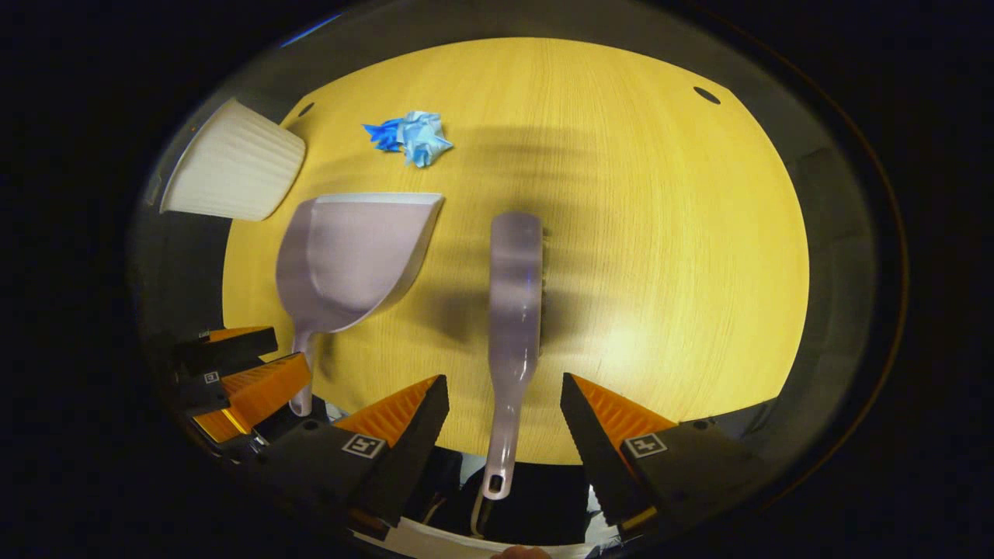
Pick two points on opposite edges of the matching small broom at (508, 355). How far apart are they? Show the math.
True size ≈ 3.2 cm
Edges: (488, 355), (537, 357)
Size in the image = sqrt((537 - 488)^2 + (357 - 355)^2) = 49 px
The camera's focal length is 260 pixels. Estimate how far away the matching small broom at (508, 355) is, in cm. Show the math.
Depth = focal length * true size / size in the image = 260 * 3.2 / 49 = 17.0 cm
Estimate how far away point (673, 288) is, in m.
0.174
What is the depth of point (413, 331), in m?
0.232
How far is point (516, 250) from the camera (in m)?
0.163
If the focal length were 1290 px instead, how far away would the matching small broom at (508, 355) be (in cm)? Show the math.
Depth = focal length * true size / size in the image = 1290 * 3.2 / 49 = 84.2 cm
